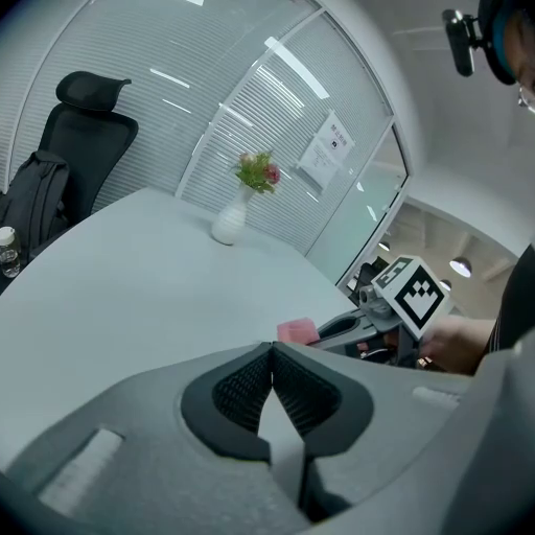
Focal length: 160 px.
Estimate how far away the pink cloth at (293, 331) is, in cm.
21.6
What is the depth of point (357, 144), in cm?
104.4
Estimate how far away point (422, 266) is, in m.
0.14
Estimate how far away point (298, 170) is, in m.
0.98
